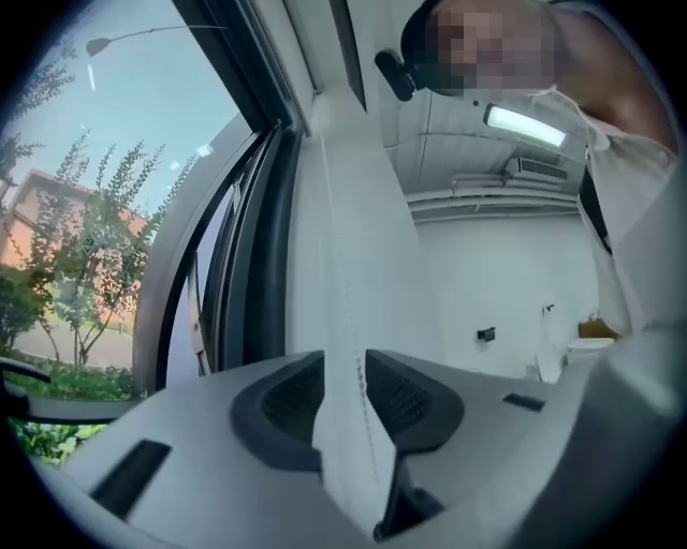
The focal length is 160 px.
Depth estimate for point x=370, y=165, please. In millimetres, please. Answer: 316 millimetres
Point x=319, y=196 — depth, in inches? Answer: 12.5 inches
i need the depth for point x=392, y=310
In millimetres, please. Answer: 216 millimetres
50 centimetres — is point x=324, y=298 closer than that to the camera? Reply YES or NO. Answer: YES
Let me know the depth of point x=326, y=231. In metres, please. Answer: 0.283 metres
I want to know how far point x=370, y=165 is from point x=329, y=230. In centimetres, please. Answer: 18.5 centimetres
